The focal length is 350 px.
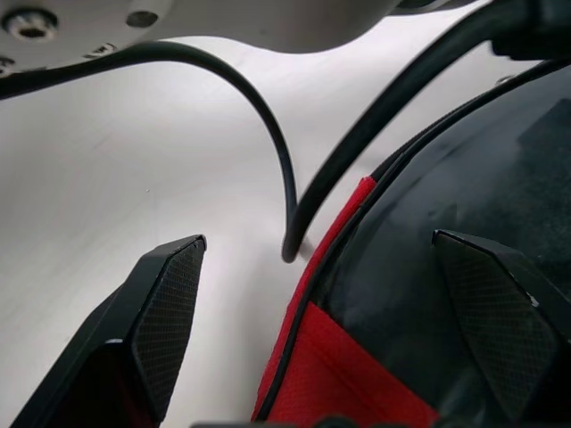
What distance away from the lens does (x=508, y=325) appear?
71 millimetres

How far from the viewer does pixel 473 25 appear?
0.229ft

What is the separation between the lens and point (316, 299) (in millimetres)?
108

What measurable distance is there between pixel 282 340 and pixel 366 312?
0.026 m

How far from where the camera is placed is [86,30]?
65mm

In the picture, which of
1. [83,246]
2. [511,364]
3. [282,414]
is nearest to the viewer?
[511,364]

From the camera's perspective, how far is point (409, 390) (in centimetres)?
9.0

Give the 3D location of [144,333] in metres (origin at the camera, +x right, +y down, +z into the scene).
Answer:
(-0.025, 0.022, 0.063)

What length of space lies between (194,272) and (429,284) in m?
0.067

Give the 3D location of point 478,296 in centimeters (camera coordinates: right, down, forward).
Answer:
(4.6, 1.9, 8.1)

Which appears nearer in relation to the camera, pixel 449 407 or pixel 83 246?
pixel 449 407

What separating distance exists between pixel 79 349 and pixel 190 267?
3.5 cm

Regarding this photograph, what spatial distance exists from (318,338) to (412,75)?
73 mm

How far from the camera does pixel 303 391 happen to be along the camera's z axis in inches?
3.79

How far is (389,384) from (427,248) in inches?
1.64

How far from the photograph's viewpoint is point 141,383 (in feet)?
0.203

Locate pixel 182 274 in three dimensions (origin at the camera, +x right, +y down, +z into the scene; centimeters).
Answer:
(-2.4, 1.4, 8.4)

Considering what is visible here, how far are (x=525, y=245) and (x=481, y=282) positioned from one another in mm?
35

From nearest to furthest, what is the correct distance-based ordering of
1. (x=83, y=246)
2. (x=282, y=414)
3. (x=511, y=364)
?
(x=511, y=364) < (x=282, y=414) < (x=83, y=246)

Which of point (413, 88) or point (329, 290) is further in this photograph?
point (329, 290)

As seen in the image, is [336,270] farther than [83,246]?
No

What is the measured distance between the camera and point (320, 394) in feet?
0.310

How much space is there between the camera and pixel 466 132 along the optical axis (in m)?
0.122
